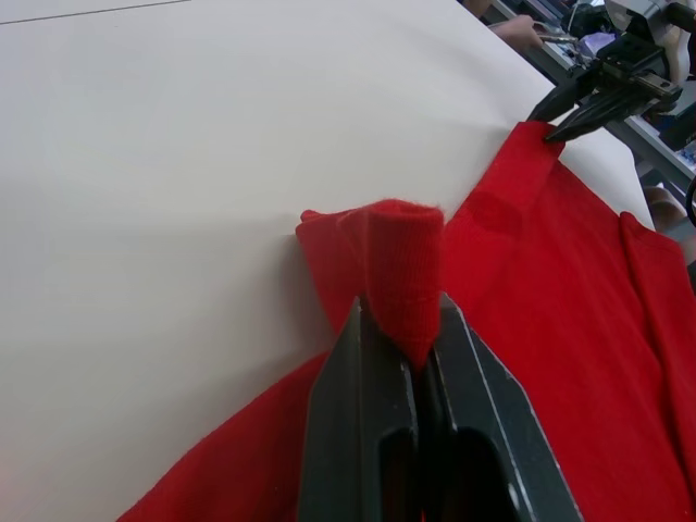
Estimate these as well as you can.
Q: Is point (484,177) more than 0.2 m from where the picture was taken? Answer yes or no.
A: Yes.
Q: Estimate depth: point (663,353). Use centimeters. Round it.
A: 23 cm.
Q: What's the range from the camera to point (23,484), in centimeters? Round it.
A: 8 cm.
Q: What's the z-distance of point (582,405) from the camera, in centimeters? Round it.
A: 18 cm.
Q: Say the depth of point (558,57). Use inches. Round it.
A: 36 in.
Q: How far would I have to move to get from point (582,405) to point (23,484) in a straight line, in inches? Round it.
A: 7 in.
